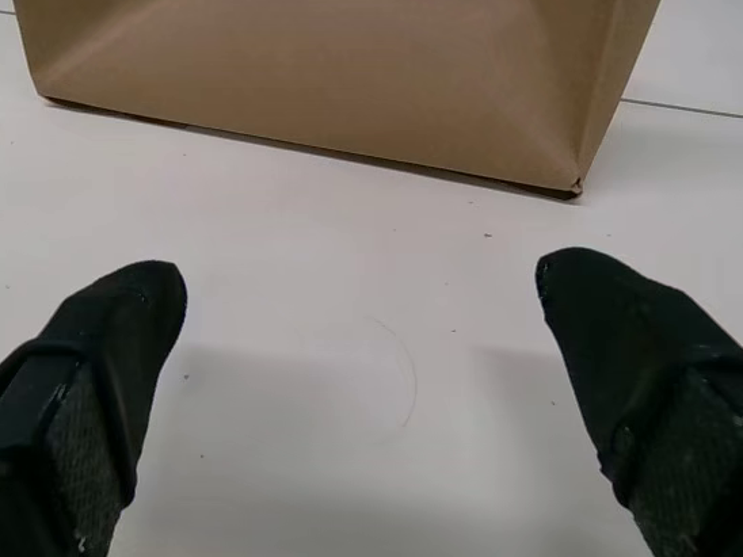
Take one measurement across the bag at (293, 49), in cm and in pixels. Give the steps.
Physical size ~ 22.4 cm
Edge pixels: (26, 49), (639, 49)
Apparent size = 639 - 26 = 613 px
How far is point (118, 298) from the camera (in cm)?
8.0
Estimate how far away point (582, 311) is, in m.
0.086
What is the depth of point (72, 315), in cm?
7.4
